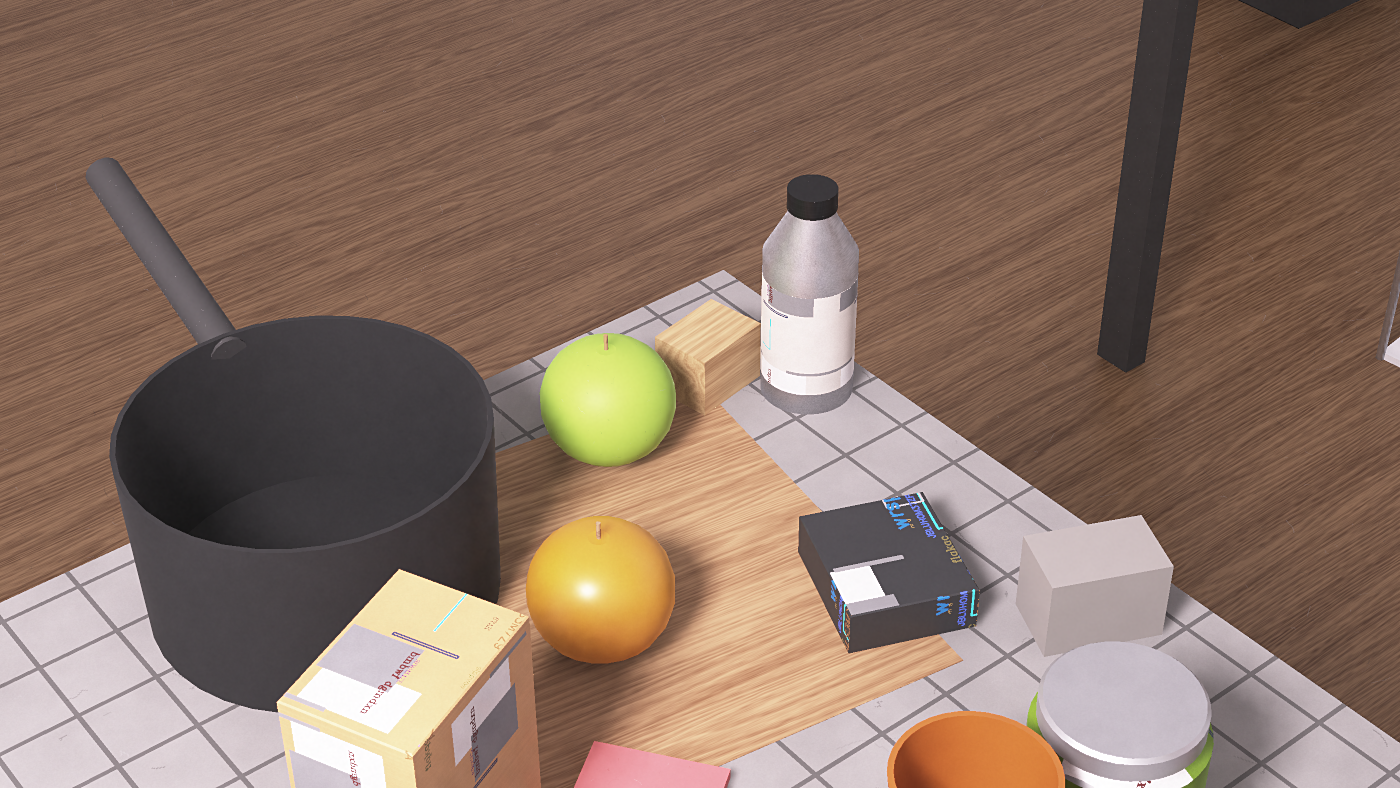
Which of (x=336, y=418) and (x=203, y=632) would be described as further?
(x=336, y=418)

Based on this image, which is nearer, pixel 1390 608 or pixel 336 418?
pixel 336 418

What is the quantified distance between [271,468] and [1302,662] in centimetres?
132.6

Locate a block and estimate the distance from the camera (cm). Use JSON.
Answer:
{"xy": [710, 355], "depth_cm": 134.6}

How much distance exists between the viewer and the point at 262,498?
129.8 centimetres

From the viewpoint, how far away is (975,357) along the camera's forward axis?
2.691 m

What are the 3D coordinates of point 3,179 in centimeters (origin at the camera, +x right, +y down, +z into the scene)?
(-94.2, -29.0, 301.7)

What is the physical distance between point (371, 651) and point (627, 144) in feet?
7.045

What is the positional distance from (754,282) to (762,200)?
0.191 metres

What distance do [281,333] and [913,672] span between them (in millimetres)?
398

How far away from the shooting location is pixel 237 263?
2.856m

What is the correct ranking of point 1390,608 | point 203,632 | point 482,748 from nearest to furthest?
1. point 482,748
2. point 203,632
3. point 1390,608

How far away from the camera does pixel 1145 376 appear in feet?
8.728

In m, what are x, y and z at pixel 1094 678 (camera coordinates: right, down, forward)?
(0.185, 0.134, 1.048)

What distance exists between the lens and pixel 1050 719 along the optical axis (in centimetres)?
102.8

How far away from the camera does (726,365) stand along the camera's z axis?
1.361m

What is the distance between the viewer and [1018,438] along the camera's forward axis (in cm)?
256.8

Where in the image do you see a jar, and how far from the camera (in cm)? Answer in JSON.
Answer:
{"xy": [1124, 718], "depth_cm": 102.8}

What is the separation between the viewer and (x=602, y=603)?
3.768 ft
